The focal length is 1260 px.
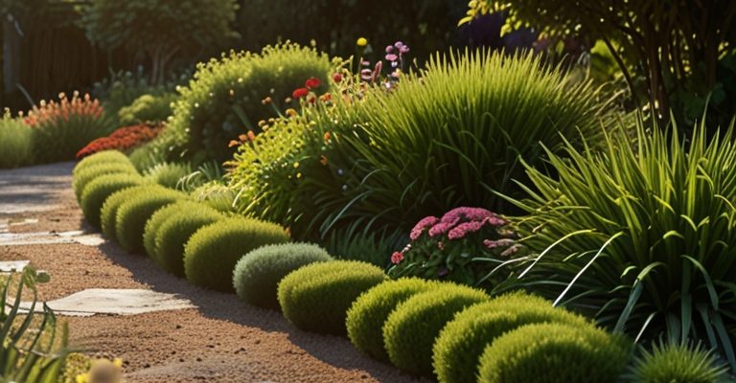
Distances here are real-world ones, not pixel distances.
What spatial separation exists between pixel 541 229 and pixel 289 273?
156 cm

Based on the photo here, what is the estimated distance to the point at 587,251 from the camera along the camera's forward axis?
5.77 m

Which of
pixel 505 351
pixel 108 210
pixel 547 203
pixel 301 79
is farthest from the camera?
pixel 301 79

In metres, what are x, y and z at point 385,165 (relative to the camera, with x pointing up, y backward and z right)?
(0.16, -7.83, 0.11)

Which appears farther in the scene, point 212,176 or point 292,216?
point 212,176

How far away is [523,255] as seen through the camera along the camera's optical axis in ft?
20.6

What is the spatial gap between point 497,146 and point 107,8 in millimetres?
17667

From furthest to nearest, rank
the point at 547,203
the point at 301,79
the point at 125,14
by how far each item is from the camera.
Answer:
the point at 125,14 > the point at 301,79 > the point at 547,203

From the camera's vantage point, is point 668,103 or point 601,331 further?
point 668,103

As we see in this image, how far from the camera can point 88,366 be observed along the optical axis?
5457 millimetres

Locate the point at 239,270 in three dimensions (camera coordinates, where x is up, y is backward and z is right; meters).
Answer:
(-0.47, -7.41, -0.76)

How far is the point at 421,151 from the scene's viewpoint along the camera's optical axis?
773 cm

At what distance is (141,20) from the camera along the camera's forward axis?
78.5ft

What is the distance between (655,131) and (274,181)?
3.21 meters

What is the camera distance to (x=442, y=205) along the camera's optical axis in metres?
7.67

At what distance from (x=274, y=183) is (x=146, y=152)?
5.36 metres

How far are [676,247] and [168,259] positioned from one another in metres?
4.03

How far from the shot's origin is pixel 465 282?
6547 millimetres

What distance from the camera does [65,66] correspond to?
26344mm

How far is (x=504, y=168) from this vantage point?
7.68 m

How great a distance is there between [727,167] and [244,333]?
2.62m

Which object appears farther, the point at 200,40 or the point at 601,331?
the point at 200,40

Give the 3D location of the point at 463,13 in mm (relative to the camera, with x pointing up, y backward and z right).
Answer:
(2984, -21078, 1600)
